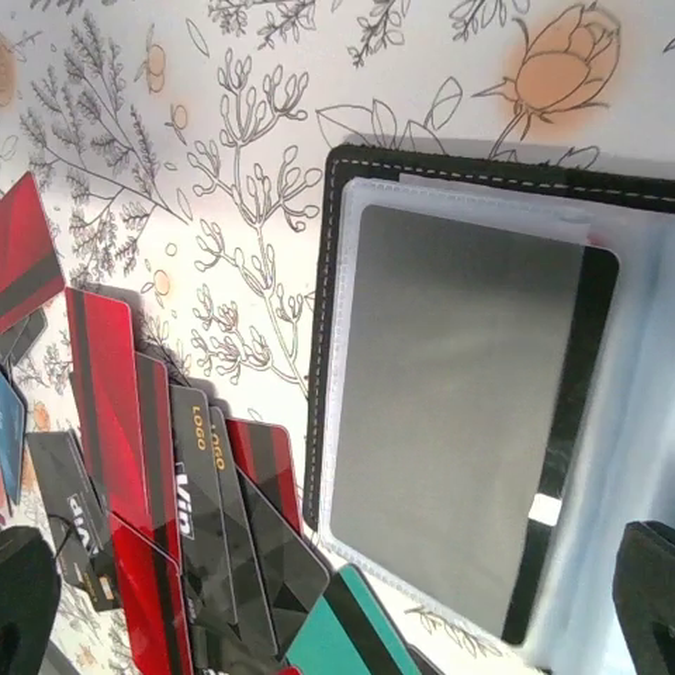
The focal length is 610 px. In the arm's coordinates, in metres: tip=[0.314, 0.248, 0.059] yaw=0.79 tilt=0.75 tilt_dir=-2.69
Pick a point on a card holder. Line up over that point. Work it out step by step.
Card holder: at (490, 450)
Going straight down, the gripper lands at: (474, 473)
Error right in the image ~ 0.004 m
Error up in the image ~ 0.006 m
Image right, in the arm's axes = (cos(yaw), sin(yaw)) = (cos(0.79), sin(0.79)) = (0.704, 0.710)
Image up, in the arm's axes = (-sin(yaw), cos(yaw)) = (-0.710, 0.704)
Move = error right * image right + error up * image up = 0.004 * (0.704, 0.710) + 0.006 * (-0.710, 0.704) = (-0.001, 0.007) m
New position = tip + move = (0.314, 0.248) + (-0.001, 0.007) = (0.313, 0.255) m
Distance to move = sqrt((-0.001)**2 + 0.007**2) = 0.007 m
Lined up to begin with (within 0.02 m)? 0.007 < 0.02, so yes
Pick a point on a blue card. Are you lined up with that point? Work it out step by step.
Blue card: at (4, 400)
Going straight down, the gripper lands at: (474, 473)
Error right in the image ~ -0.289 m
Error up in the image ~ -0.044 m, ignoring height (the point only appears above the landing spot because of the viewpoint)
Image right, in the arm's axes = (cos(yaw), sin(yaw)) = (cos(0.79), sin(0.79)) = (0.704, 0.710)
Image up, in the arm's axes = (-sin(yaw), cos(yaw)) = (-0.710, 0.704)
Move = error right * image right + error up * image up = -0.289 * (0.704, 0.710) + (-0.044) * (-0.710, 0.704) = (-0.172, -0.236) m
New position = tip + move = (0.314, 0.248) + (-0.172, -0.236) = (0.142, 0.012) m
Distance to move = sqrt((-0.172)**2 + (-0.236)**2) = 0.292 m
Lined up (within 0.02 m)? 0.292 >= 0.02, so no
